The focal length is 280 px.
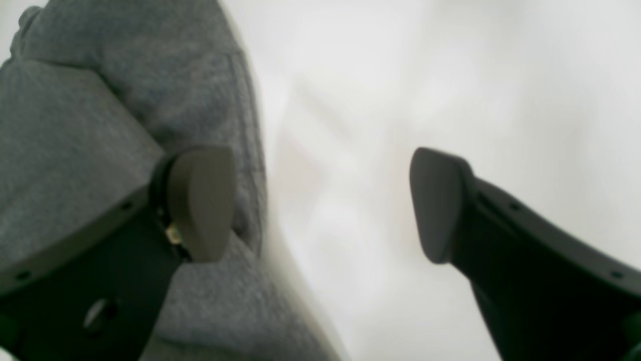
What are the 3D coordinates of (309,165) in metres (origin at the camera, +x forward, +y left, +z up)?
(0.149, 0.006, 0.009)

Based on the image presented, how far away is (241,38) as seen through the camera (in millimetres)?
168

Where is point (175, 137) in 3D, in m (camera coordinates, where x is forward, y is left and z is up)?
(0.133, 0.071, 0.021)

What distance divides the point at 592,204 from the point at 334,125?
0.12m

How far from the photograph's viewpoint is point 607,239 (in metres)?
0.11

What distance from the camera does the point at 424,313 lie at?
0.413 ft

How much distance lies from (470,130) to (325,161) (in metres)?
0.07

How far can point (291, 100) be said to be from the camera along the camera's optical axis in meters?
0.16

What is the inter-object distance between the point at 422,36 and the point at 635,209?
12.2cm

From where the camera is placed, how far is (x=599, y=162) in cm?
11.9

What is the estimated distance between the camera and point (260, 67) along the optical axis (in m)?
0.16

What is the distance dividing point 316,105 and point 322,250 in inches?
3.11

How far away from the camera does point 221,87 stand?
129 millimetres

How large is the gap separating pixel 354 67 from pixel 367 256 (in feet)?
0.33

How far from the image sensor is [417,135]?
5.44 inches

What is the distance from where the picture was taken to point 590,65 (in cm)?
12.5

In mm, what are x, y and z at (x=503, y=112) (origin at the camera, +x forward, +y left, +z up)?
(131, -87, 33)
